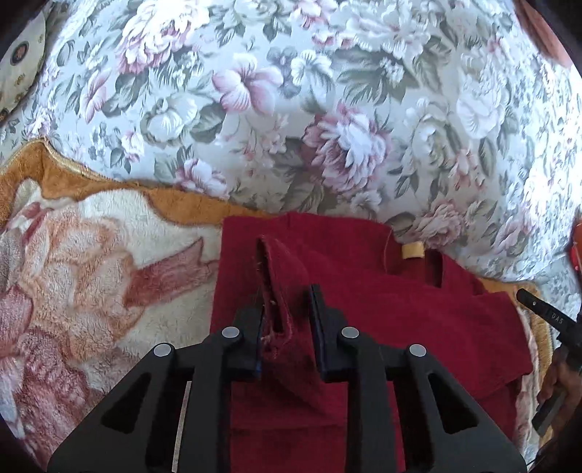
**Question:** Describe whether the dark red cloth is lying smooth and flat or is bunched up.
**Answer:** The dark red cloth is bunched up, with part of it raised between the gripper's fingers.

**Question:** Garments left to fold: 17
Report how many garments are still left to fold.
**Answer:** There are 17 garments left to fold.

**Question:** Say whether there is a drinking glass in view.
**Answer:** No, there is no drinking glass in view.

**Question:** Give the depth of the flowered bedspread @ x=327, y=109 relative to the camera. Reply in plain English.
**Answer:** From the viewpoint of this photo, the flowered bedspread @ x=327, y=109 is 0.176 m away.

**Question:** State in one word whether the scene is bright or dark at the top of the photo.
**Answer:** Bright

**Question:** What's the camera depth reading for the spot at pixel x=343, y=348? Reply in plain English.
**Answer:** From the look of it, the spot at pixel x=343, y=348 is 0.072 m from the camera.

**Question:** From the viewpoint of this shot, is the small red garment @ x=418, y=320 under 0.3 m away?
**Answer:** yep

